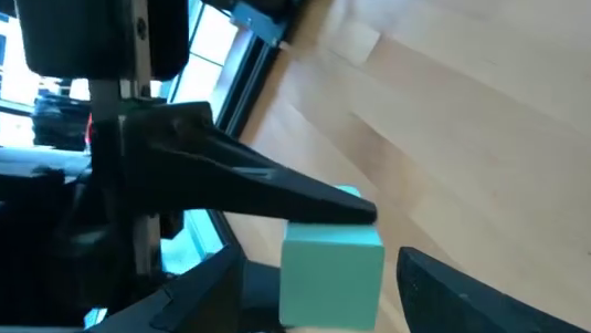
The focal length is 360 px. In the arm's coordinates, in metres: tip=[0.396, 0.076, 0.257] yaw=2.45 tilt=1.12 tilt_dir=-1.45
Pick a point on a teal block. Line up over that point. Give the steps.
Teal block: pixel (330, 277)
Spot straight below the gripper: (322, 262)
Error right in the image ≈ 0.004 m
Error up in the image ≈ -0.005 m
Image right, in the arm's axes = (cos(yaw), sin(yaw)) = (cos(2.45), sin(2.45)) = (-0.770, 0.638)
Image up, in the arm's axes = (-sin(yaw), cos(yaw)) = (-0.638, -0.770)
Move = error right * image right + error up * image up = 0.004 * (-0.770, 0.638) + (-0.005) * (-0.638, -0.770) = (0.000, 0.006) m
Target = tip + move = (0.396, 0.076) + (0.000, 0.006) = (0.396, 0.082) m
Length of the move = sqrt(0.000^2 + 0.006^2) = 0.006 m
Lined up before moving (within 0.02 m)? 0.006 < 0.02, so yes
